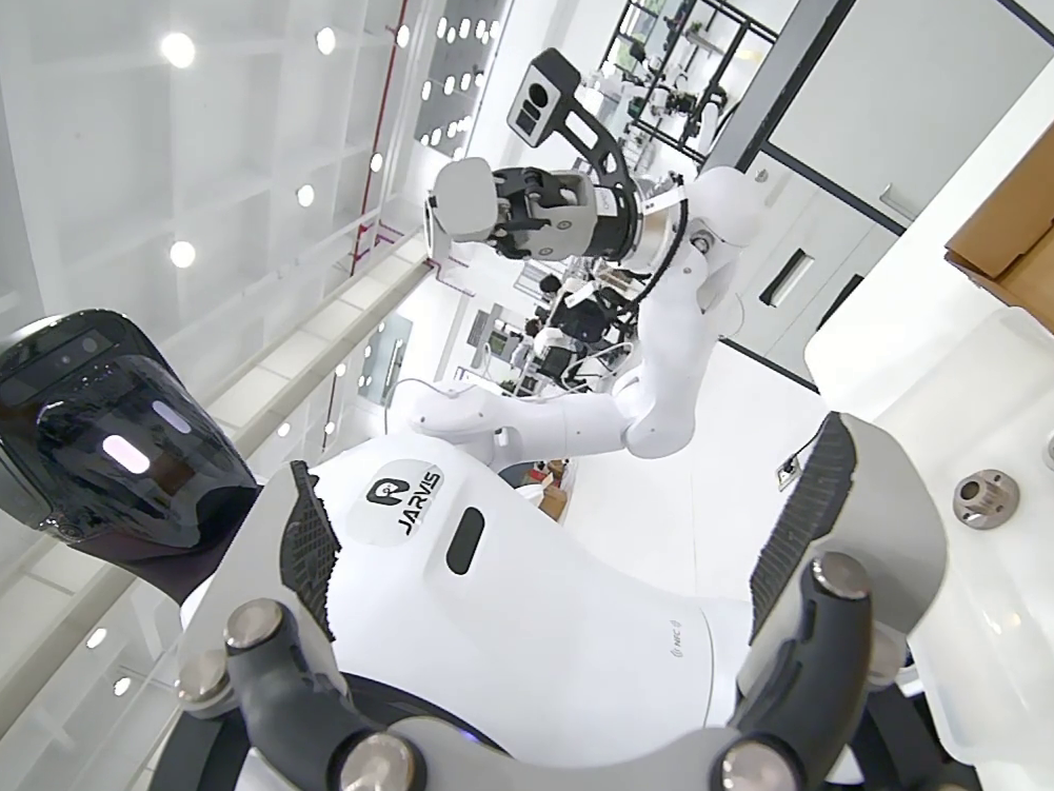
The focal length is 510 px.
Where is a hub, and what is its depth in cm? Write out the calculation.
Location: (986, 502)
Edge pixels: (955, 515), (1016, 484)
Size in the image = sqrt((1016 - 955)^2 + (515 - 484)^2) = 68 px
Physical size ≈ 5.5 cm
Distance = focal length * physical size / size in the image = 510 * 5.5 / 68 = 41.2 cm
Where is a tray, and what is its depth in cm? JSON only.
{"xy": [1033, 654], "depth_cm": 35.0}
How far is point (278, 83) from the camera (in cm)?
411.2
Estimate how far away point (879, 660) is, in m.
0.07
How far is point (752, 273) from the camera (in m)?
1.00
